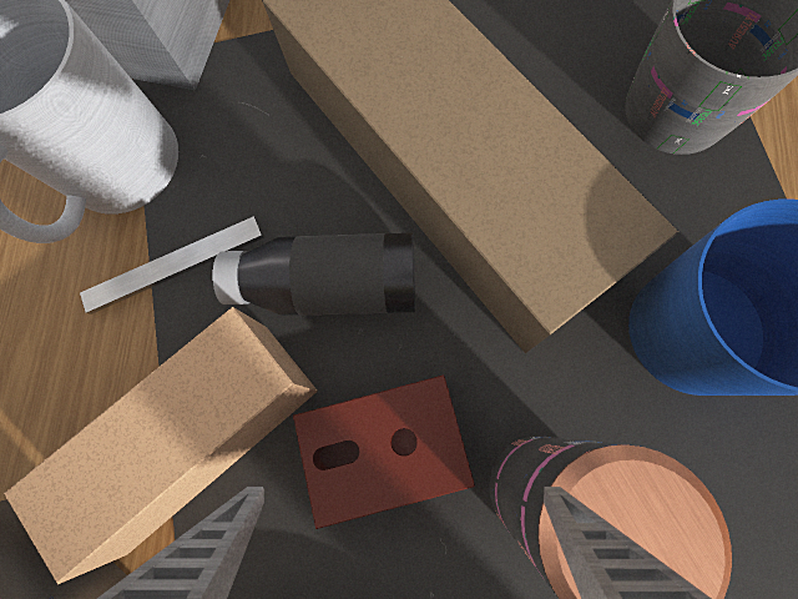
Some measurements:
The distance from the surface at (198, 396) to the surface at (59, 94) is 152 millimetres.
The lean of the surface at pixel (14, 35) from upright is 1°.
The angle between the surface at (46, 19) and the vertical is 0°.
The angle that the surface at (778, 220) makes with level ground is 88°.
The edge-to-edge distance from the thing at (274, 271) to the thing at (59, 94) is 74 millimetres.
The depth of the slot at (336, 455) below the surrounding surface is 19 millimetres.
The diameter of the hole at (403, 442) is 14 millimetres.
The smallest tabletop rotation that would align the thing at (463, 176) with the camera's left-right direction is 53°.
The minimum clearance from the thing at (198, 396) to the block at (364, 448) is 6 millimetres.
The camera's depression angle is 76°.
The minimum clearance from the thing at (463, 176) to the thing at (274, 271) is 11 millimetres.
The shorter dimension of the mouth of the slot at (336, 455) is 11 millimetres.
